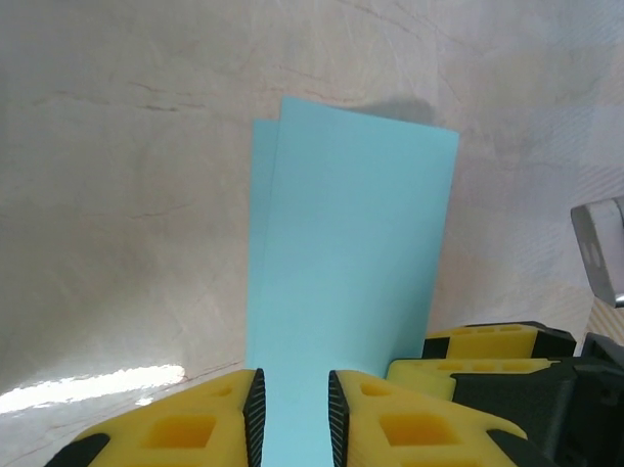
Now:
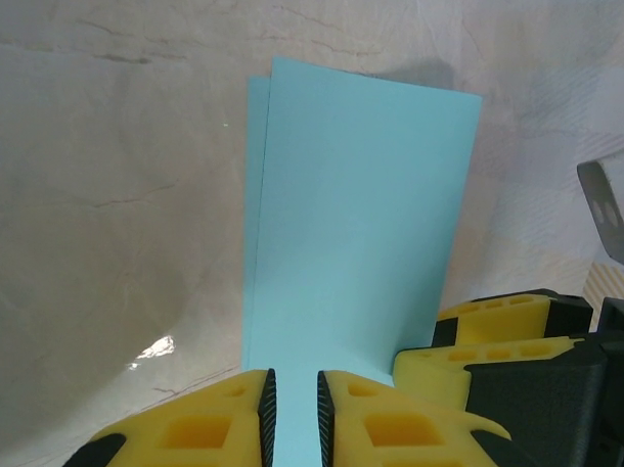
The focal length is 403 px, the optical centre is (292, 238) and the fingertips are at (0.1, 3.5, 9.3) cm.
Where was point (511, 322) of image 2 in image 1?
[501, 345]
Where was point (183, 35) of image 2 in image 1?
[203, 89]
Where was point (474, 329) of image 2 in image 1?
[464, 348]
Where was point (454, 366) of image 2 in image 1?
[442, 374]
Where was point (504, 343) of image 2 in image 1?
[490, 360]
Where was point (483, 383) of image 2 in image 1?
[466, 389]
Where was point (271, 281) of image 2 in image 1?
[272, 288]
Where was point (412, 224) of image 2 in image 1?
[398, 244]
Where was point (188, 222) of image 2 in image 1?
[202, 234]
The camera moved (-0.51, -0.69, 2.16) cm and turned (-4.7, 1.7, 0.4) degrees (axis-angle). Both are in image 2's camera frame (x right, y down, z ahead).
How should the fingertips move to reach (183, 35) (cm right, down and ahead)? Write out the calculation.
Match in image 1: (203, 89)
Lens distortion: small
Corrected for the turn = (203, 89) rotated by (4.7, -1.7, -0.4) degrees = (186, 50)
Parallax in y = 50 − 35 = 15 px
Pixels from centre = 50 − 238 = -188 px
Depth = (focal length × move down − pixels from centre × move ahead) / parallax = (403 × (-0.69) − (-188) × 2.16) / 15 = (-278.07 − (-406.08)) / 15 = 128.01 / 15 = 8.5 cm
Right of the camera = (x − centre x) × depth / focal length = (183 − 292) × 8.5 / 403 = -2.3 cm
Down from the camera = (y − centre y) × depth / focal length = (35 − 238) × 8.5 / 403 = -4.3 cm
From the fingertips = (right, down, depth) − fingertips = (-2.3, -4.3, 8.5) − (0.1, 3.5, 9.3) = (-2.4, -7.8, -0.8) cm
Between the fingers? no
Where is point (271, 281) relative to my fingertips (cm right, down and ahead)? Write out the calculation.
Match in image 1: (272, 288)
Lens distortion: small
Corrected for the turn = (272, 288) rotated by (4.7, -1.7, -0.4) degrees = (260, 255)
Parallax in y = 255 − 281 = -26 px
Pixels from centre = 255 − 238 = 17 px
Depth = (focal length × move down − pixels from centre × move ahead) / parallax = (403 × (-0.69) − 17 × 2.16) / (-26) = (-278.07 − 36.72) / (-26) = -314.79 / (-26) = 12.1 cm
Right of the camera = (x − centre x) × depth / focal length = (271 − 292) × 12.1 / 403 = -0.6 cm
Down from the camera = (y − centre y) × depth / focal length = (281 − 238) × 12.1 / 403 = 1.3 cm
From the fingertips = (right, down, depth) − fingertips = (-0.6, 1.3, 12.1) − (0.1, 3.5, 9.3) = (-0.7, -2.2, 2.8) cm
Between the fingers? no
